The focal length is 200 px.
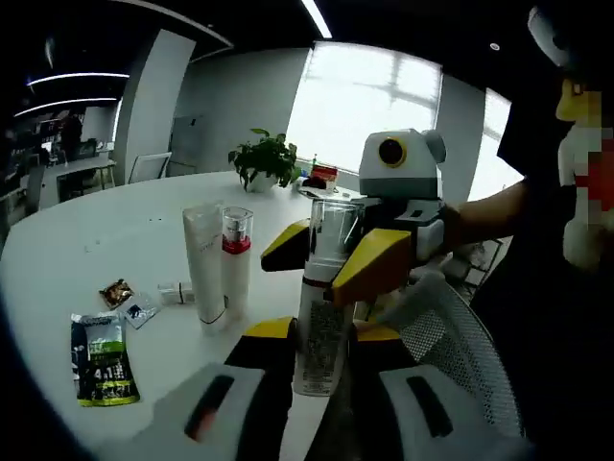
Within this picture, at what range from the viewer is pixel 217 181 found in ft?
3.642

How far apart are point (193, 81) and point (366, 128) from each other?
10.422 feet

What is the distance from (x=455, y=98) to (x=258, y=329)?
2936mm

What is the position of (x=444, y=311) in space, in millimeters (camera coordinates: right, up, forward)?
(151, -93, 182)

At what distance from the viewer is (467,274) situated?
6.855 feet

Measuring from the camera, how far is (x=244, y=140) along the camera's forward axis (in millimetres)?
2575

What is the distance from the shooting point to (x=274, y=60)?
2139 mm

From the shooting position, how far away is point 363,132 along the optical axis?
2205mm

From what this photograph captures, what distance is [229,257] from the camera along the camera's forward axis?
23.9 cm

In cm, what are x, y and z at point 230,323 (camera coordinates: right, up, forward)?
(-12.5, -14.3, 27.1)

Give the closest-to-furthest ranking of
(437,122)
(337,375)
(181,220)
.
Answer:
1. (337,375)
2. (181,220)
3. (437,122)

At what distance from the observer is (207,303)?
214mm

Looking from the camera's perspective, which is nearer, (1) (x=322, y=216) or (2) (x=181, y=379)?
(1) (x=322, y=216)

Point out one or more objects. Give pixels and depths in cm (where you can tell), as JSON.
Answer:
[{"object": "red-collared pump bottle", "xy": [236, 269], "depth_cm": 24.9}, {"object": "green sachet", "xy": [101, 357]}, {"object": "white tube", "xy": [203, 279], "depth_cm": 19.8}]

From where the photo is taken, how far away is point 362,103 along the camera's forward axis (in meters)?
2.095

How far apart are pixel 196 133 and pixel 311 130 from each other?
196.7 cm

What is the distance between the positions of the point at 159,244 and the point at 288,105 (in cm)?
254.2
